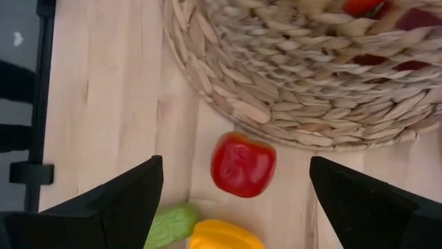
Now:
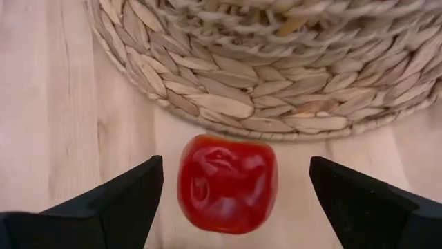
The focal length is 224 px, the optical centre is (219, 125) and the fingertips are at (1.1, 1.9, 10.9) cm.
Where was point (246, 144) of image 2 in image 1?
[260, 146]
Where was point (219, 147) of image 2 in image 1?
[243, 145]
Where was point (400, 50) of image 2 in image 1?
[386, 100]
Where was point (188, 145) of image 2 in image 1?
[222, 137]
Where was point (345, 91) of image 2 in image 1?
[338, 121]
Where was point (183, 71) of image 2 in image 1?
[227, 79]
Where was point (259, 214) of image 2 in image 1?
[258, 188]
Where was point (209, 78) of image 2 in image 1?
[244, 89]
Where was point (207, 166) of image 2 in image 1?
[233, 154]
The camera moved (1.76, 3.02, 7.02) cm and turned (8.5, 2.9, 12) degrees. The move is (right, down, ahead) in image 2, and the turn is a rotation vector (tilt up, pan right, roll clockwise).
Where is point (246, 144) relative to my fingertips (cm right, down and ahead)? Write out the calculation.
Same point in image 1: (260, 146)
Lens distortion: small
Corrected for the turn = (260, 146) rotated by (-8.5, -2.9, -12) degrees = (256, 172)
Shift in y = 172 - 144 = 28 px
Pixels from centre = 172 - 125 = 47 px
Depth = (focal length * move down - pixels from centre * move ahead) / shift = (224 * 3.02 - 47 * 7.02) / 28 = (676.48 - 329.94) / 28 = 346.54 / 28 = 12.4 cm
Right of the camera = (x - centre x) * depth / focal length = (246 - 219) * 12.4 / 224 = 1.5 cm
Down from the camera = (y - centre y) * depth / focal length = (144 - 125) * 12.4 / 224 = 1.1 cm
Offset = (right, down, depth) - fingertips = (1.5, 1.1, 12.4) - (1.1, 1.9, 10.9) = (0.4, -0.8, 1.5) cm
Between the fingers? no
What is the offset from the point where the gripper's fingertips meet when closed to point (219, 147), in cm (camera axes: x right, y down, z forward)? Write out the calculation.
Same point in image 1: (243, 145)
Lens distortion: small
Corrected for the turn = (243, 145) rotated by (-8.5, -2.9, -12) degrees = (239, 174)
Shift in y = 174 - 147 = 27 px
Pixels from centre = 174 - 125 = 49 px
Depth = (focal length * move down - pixels from centre * move ahead) / shift = (224 * 3.02 - 49 * 7.02) / 27 = (676.48 - 343.98) / 27 = 332.5 / 27 = 12.3 cm
Right of the camera = (x - centre x) * depth / focal length = (219 - 219) * 12.3 / 224 = 0.0 cm
Down from the camera = (y - centre y) * depth / focal length = (147 - 125) * 12.3 / 224 = 1.2 cm
Offset = (right, down, depth) - fingertips = (0.0, 1.2, 12.3) - (1.1, 1.9, 10.9) = (-1.1, -0.7, 1.4) cm
Between the fingers? no
